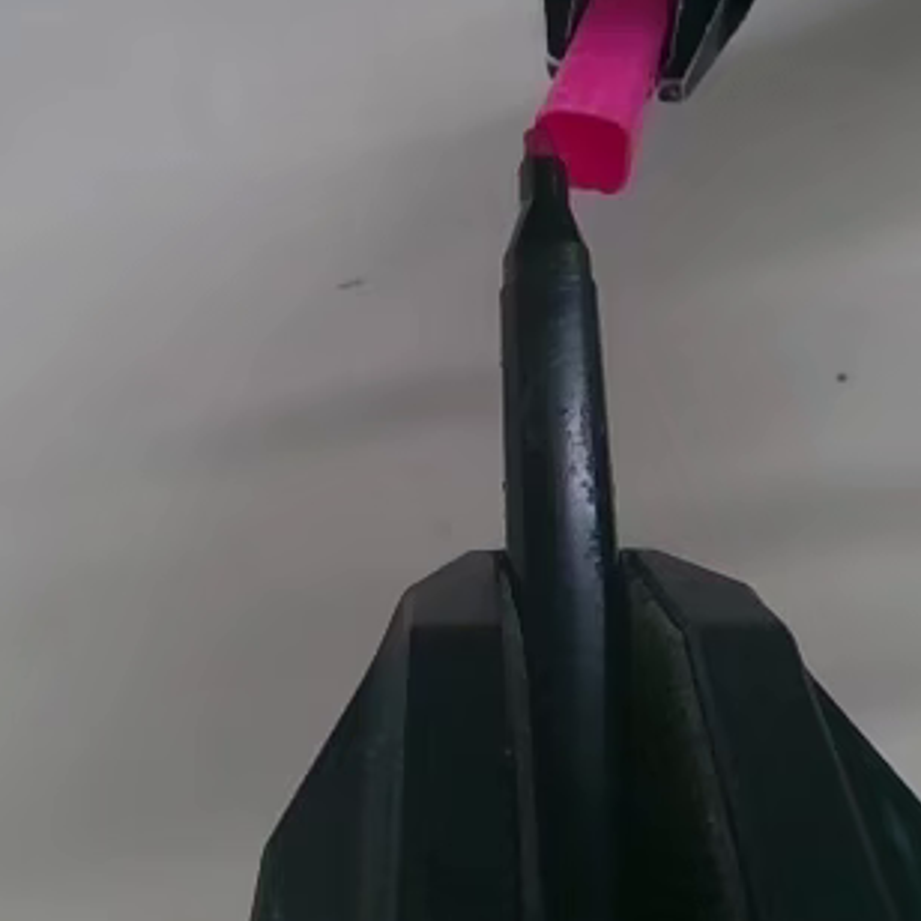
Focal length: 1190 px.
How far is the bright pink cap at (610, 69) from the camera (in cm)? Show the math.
True size ≈ 1.0 cm
Edge pixels: (564, 57), (653, 82)
Size in the image = √((653 - 564)² + (82 - 57)²) = 92 px
Distance from the camera = focal length · true size / size in the image = 1190 · 1.0 / 92 = 12.9 cm
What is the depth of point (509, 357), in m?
0.106
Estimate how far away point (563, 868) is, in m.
0.077
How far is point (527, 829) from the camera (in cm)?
6.5
